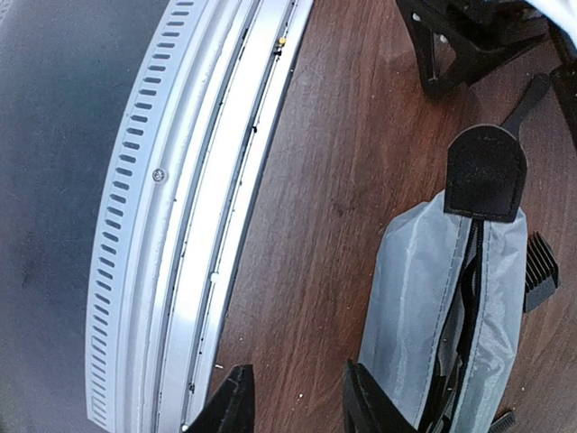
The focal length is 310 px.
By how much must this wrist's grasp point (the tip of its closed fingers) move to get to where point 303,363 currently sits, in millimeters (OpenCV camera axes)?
(6, 57, 120)

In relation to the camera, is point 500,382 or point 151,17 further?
point 151,17

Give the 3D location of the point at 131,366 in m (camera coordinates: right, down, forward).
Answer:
(-0.145, 0.136, 0.225)

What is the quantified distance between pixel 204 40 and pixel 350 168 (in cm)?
15.6

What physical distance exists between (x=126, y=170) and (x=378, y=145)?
0.637ft

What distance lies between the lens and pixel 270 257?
213 mm

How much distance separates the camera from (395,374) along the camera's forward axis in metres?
0.117

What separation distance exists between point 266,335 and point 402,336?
4.80 inches

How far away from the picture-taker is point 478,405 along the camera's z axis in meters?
0.109

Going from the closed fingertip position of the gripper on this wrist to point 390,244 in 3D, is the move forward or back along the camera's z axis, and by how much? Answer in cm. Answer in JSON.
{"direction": "forward", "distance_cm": 4.0}

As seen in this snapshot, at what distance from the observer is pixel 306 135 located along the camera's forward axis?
0.209 metres

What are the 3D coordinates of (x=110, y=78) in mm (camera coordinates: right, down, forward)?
(-163, -121, 221)

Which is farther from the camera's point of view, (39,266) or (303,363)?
(39,266)

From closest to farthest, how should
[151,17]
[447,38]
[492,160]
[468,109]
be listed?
[492,160], [447,38], [468,109], [151,17]

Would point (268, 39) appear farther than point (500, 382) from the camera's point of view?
Yes

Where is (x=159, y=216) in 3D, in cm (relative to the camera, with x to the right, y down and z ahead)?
(-10.2, 0.2, 21.8)

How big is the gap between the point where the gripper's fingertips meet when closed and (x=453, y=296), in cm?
7.5

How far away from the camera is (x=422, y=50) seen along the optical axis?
0.515 feet

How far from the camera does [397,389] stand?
0.117 m

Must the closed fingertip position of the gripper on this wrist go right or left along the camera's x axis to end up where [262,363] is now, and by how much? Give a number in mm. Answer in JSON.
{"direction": "left", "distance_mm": 25}

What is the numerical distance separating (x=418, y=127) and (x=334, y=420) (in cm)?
23.8

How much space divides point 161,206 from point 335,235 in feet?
0.429

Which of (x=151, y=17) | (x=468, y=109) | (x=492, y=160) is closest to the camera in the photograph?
(x=492, y=160)

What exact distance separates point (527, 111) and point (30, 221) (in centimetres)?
47.3

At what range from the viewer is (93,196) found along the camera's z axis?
22.4 centimetres

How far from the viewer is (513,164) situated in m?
0.088

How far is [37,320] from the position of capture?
0.236 metres
